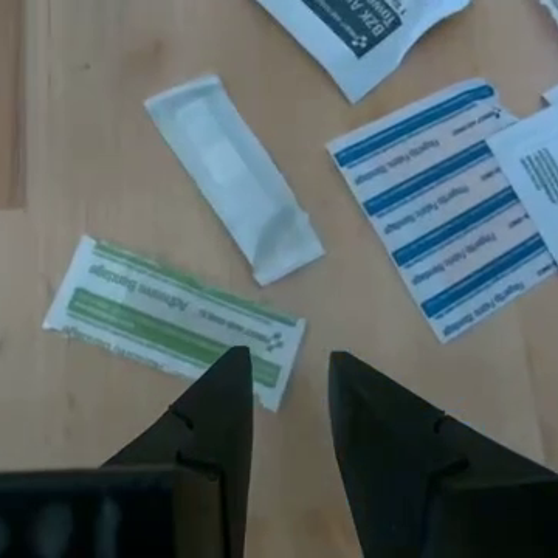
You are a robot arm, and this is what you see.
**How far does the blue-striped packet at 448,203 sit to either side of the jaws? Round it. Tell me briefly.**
Roughly 5 centimetres right for the blue-striped packet at 448,203.

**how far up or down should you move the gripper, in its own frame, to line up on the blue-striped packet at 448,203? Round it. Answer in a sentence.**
The up/down offset of the blue-striped packet at 448,203 from the tool axis, in the gripper's own frame, is 3 centimetres up.

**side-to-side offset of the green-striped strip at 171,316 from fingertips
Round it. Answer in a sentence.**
It comes to 3 centimetres left.

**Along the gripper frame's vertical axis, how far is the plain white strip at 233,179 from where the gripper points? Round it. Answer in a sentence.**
For the arm to point straight at the plain white strip at 233,179, its up/down shift in gripper coordinates is 4 centimetres up.

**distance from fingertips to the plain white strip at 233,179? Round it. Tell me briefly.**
approx 6 centimetres

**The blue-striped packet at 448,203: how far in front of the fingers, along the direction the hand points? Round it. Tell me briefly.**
Looks like 4 centimetres.

